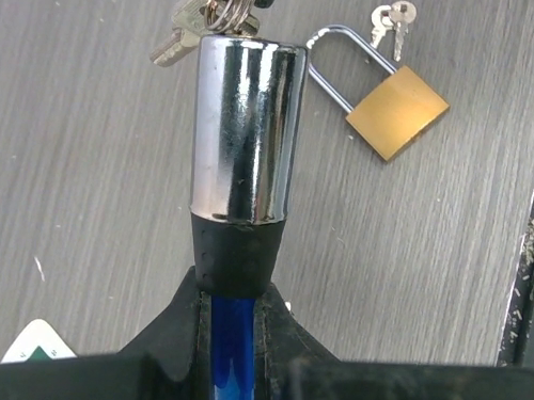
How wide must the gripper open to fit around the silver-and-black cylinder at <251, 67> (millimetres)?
22
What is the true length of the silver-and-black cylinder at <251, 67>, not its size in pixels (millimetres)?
57
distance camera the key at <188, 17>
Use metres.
0.101
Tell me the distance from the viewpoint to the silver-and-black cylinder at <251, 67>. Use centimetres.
9.0
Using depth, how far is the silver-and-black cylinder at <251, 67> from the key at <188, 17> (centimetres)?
2.3
